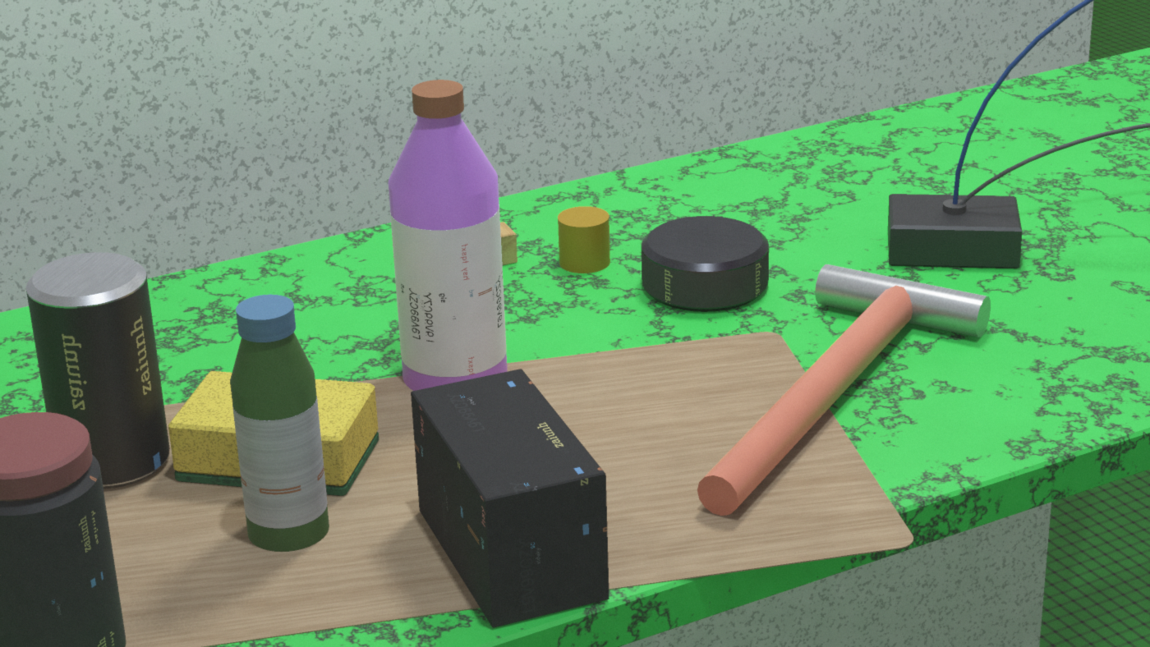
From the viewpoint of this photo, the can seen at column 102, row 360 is 1.2 m away.
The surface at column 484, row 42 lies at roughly 1.7 m from the camera.
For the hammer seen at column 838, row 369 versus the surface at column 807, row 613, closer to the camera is the hammer seen at column 838, row 369.
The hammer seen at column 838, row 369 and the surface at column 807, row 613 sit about 0.9 m from each other.
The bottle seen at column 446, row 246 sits 1.2 m from the camera.
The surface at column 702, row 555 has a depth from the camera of 1.1 m.
